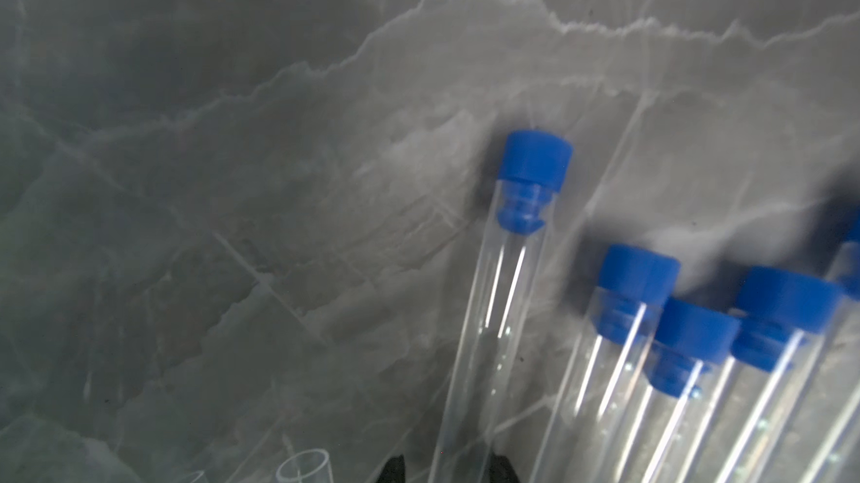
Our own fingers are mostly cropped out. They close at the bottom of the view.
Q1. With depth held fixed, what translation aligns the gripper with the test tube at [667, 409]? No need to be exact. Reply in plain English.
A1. 5 cm right and 2 cm up, roughly.

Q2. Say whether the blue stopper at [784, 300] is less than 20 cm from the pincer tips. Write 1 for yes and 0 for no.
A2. 1

